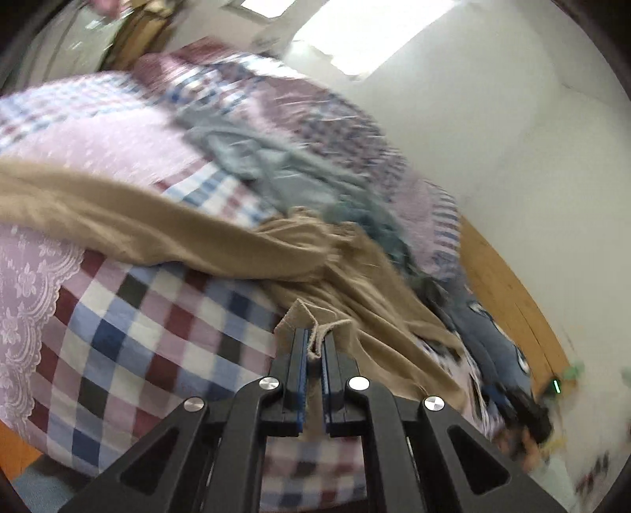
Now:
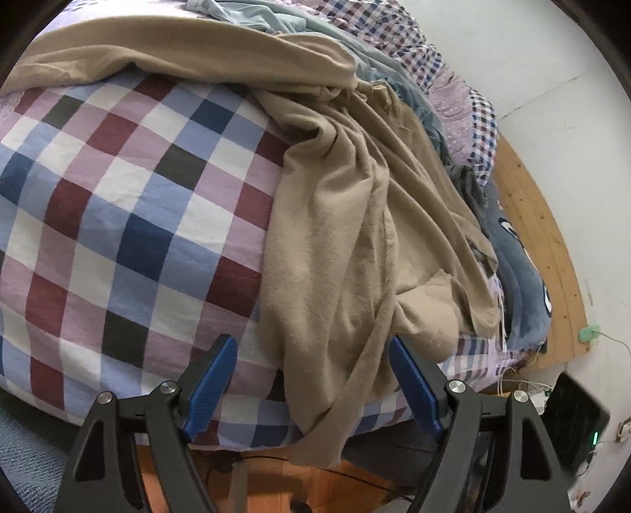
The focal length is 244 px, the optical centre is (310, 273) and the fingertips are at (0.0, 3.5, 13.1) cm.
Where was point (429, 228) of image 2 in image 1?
[389, 354]
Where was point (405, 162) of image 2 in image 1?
[368, 309]
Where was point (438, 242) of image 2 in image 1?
[397, 362]
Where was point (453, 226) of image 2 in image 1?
[411, 343]
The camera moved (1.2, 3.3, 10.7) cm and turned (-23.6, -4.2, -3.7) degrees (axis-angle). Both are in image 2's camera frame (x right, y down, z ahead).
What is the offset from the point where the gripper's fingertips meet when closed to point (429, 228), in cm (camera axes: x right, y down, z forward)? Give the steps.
In image 1: (389, 354)
Lens distortion: too large to triangulate
Depth by eye ≈ 22.8 cm
Right of the camera ≈ 12.3 cm
Down from the camera ≈ -4.7 cm
Offset = (right, down, depth) - fingertips = (12.3, -4.7, 22.8) - (0.0, 3.5, 13.1) = (12.3, -8.2, 9.7) cm
If I closed now, would that point be between the fingertips? no
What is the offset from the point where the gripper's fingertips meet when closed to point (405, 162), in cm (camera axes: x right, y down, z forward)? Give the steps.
In image 1: (368, 309)
Lens distortion: too large to triangulate
Depth by eye ≈ 21.8 cm
Right of the camera ≈ 9.8 cm
Down from the camera ≈ -11.5 cm
Offset = (right, down, depth) - fingertips = (9.8, -11.5, 21.8) - (0.0, 3.5, 13.1) = (9.8, -15.0, 8.7) cm
If I closed now, would that point be between the fingertips? no
